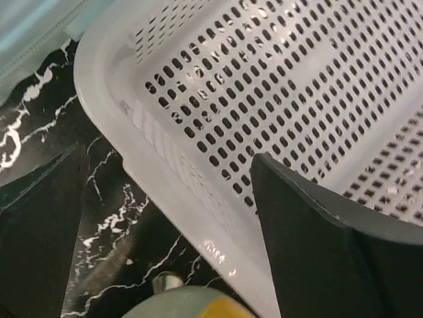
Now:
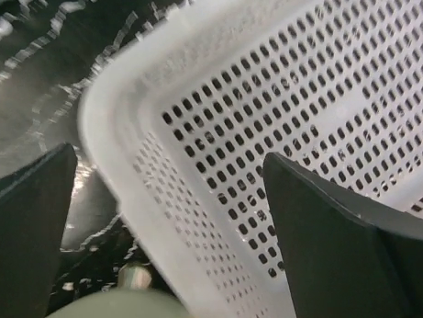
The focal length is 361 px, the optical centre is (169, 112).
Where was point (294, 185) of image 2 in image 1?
on the gripper
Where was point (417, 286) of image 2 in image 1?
on the gripper
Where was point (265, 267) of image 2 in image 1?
hidden
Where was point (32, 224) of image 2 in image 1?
on the gripper
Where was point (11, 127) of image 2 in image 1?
hidden
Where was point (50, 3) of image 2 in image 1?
hidden
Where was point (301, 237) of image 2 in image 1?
on the gripper
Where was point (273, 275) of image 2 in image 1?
hidden
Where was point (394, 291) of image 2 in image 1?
on the gripper
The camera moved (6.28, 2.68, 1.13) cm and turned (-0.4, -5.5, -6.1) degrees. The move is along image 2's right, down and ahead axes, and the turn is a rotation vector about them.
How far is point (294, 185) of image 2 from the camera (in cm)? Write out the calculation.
Same point in image 1: it moves with the camera, so can't triangulate
Depth ≈ 11.1 cm
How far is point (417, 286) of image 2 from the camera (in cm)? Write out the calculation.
Same point in image 1: it moves with the camera, so can't triangulate
Depth ≈ 5.7 cm
